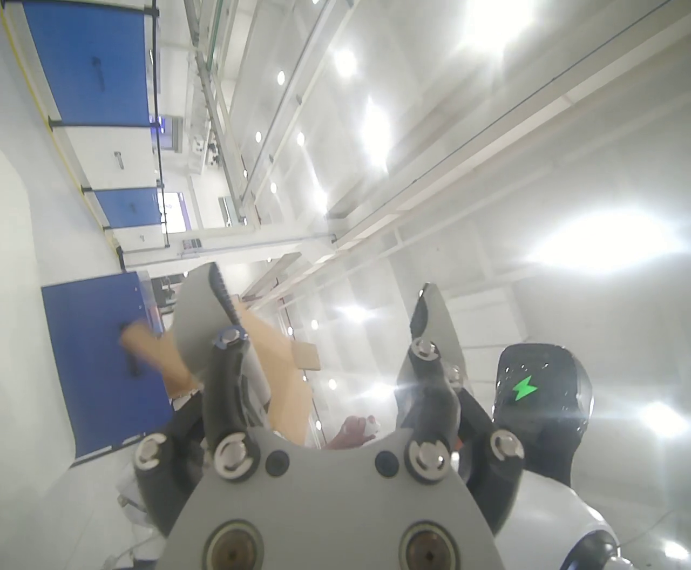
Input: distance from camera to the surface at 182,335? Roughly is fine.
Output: 0.1 meters
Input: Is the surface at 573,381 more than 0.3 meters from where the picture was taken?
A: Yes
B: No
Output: A
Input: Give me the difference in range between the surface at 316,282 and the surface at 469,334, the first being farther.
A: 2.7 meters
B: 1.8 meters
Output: A
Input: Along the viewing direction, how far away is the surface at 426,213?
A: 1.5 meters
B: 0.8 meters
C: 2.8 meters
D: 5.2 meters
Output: D
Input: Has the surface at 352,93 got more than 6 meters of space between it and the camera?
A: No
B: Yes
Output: A
